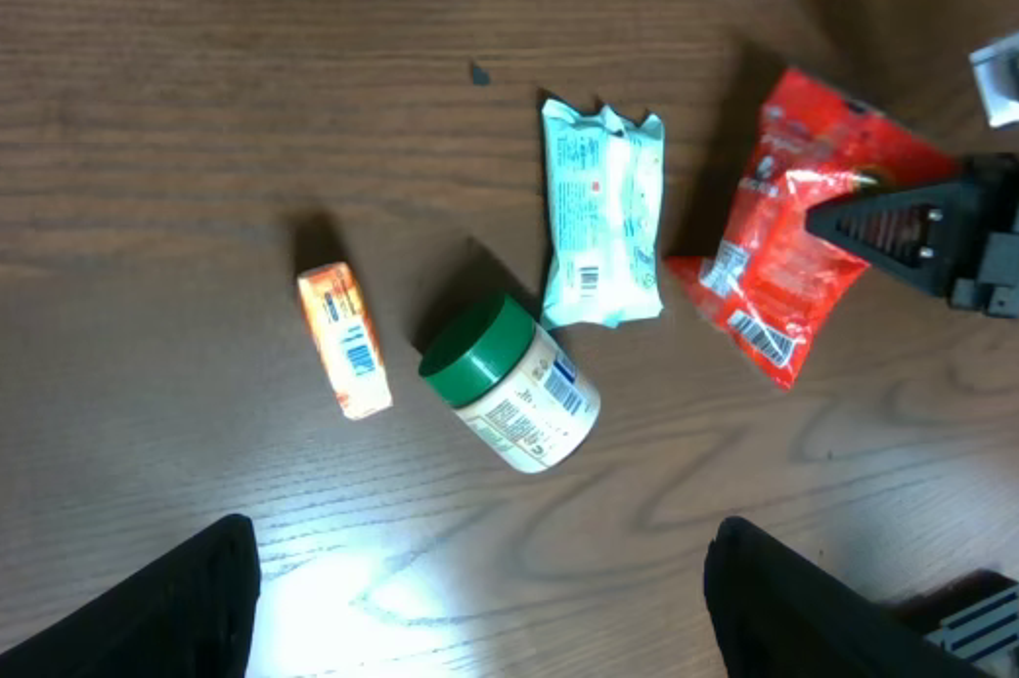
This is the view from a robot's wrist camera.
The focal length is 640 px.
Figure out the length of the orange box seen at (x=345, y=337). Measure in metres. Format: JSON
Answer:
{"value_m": 0.075}
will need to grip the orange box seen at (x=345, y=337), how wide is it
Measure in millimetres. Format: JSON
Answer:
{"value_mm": 27}
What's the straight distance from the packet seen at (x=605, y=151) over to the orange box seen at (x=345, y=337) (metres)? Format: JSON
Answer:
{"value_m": 0.189}
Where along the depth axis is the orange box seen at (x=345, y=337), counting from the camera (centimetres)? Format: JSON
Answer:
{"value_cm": 30.5}
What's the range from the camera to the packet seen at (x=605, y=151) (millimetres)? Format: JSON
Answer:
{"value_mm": 374}
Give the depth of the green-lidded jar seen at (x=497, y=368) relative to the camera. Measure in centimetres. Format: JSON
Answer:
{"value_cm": 31.8}
